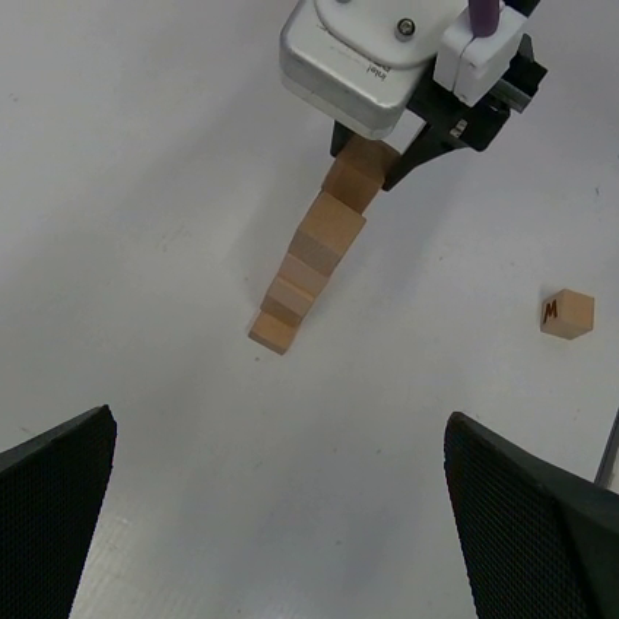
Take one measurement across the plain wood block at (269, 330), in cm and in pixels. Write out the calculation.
True size ~ 3.1 cm
Endpoints: (254, 323), (291, 342)
Size in pixels = sqrt((291 - 254)**2 + (342 - 323)**2) = 42 px
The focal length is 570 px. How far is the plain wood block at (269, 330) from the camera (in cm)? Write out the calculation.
Distance from the camera = focal length * true size / size in pixels = 570 * 3.1 / 42 = 42.1 cm
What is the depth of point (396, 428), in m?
0.43
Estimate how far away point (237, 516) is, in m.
0.39
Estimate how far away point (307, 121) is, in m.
0.50
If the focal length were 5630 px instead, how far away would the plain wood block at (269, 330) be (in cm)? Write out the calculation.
Distance from the camera = focal length * true size / size in pixels = 5630 * 3.1 / 42 = 415.5 cm
